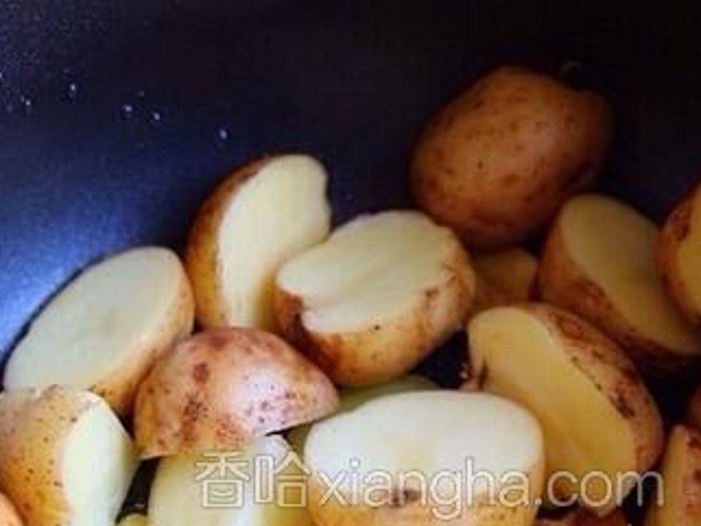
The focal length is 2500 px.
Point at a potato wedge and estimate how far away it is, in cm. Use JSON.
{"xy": [426, 489], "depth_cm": 45.7}
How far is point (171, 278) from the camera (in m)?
0.502
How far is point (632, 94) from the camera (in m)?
0.516
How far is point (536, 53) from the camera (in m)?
0.516
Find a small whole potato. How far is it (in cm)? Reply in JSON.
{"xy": [509, 156], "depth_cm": 50.6}
